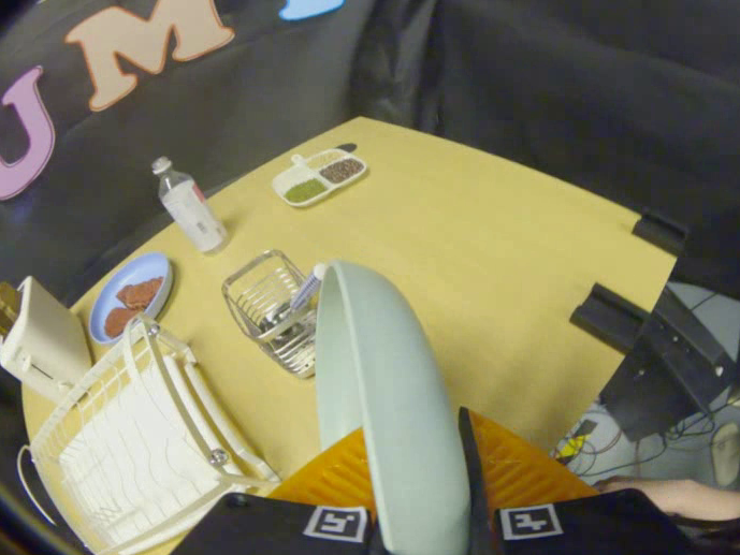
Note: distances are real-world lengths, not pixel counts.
pixel (667, 256) ↔ pixel (535, 494) distance ... 17.3 inches
farther from lens, pixel (715, 253) or pixel (667, 256) ... pixel (715, 253)
pixel (535, 494) distance to camera ... 2.7 inches
camera-to-pixel (663, 351) distance ... 13.6 inches
depth to pixel (491, 210) ... 18.1 inches
distance from camera to pixel (162, 192) ... 17.8 inches
pixel (310, 446) depth estimate ... 11.6 inches
3D dist pixel (491, 210) to pixel (162, 192) ... 19.2 inches
